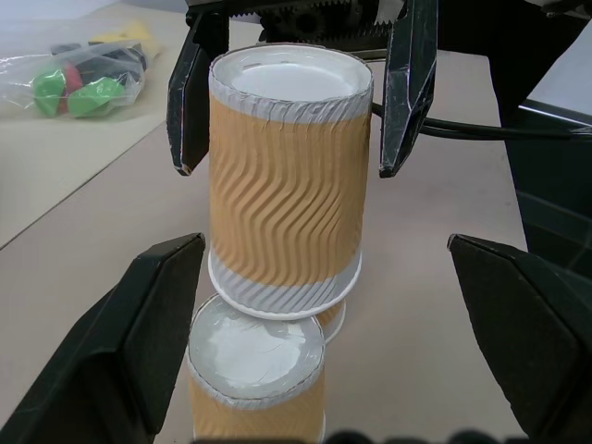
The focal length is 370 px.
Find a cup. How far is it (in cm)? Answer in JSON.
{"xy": [290, 104], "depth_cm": 9.2}
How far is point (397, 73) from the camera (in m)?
0.105
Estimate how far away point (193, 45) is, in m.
0.131
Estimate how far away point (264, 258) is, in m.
0.117
